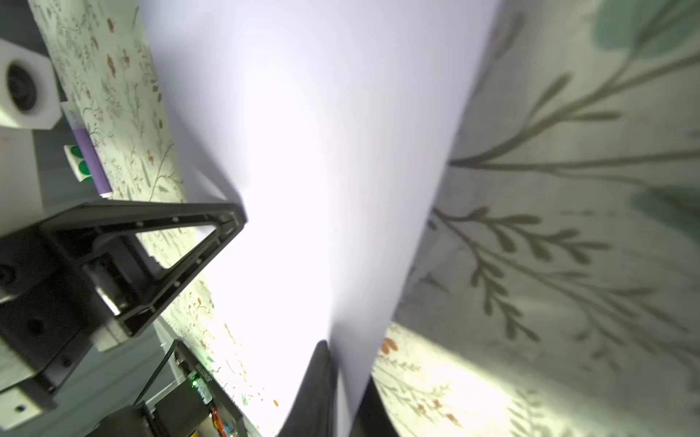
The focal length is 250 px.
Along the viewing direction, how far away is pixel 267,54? 78 millimeters.
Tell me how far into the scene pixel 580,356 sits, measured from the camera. Maybe 66 millimeters.
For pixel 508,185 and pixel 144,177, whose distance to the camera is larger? It's pixel 144,177.
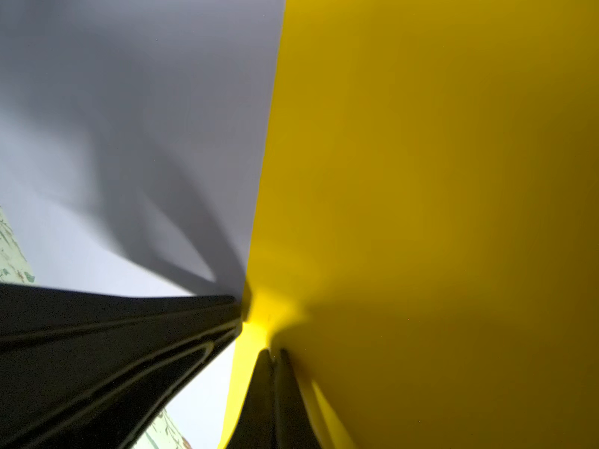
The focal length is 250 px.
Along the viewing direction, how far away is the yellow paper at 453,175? 54 millimeters.
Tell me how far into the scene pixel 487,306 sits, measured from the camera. Maybe 58 millimeters.
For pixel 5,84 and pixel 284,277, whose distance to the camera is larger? It's pixel 5,84.
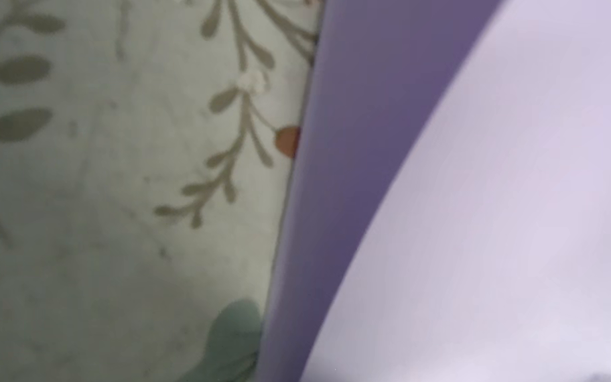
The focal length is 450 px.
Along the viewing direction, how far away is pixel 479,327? 94 millimeters.
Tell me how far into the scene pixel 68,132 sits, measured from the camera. Maybe 64 millimeters.
